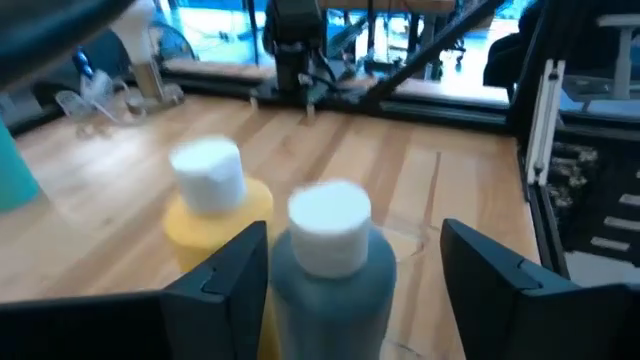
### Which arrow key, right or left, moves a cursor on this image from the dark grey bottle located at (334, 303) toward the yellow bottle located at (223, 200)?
left

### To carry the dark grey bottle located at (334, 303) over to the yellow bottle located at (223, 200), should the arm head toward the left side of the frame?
yes

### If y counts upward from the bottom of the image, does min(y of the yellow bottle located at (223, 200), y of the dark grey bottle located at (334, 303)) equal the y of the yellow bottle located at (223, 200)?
no

